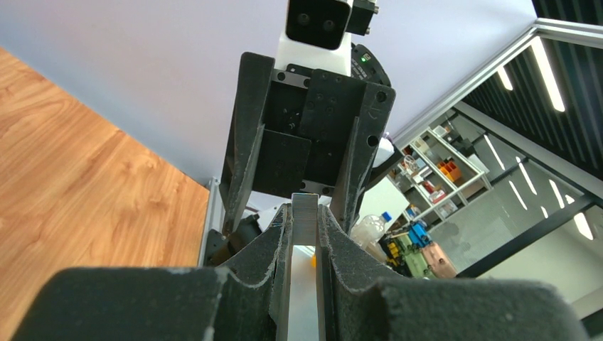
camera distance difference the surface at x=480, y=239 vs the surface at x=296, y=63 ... 394.1 centimetres
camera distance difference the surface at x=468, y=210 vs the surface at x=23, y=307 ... 409.0 centimetres
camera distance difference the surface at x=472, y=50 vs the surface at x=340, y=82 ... 58.8 centimetres
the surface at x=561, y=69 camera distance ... 299.8 centimetres
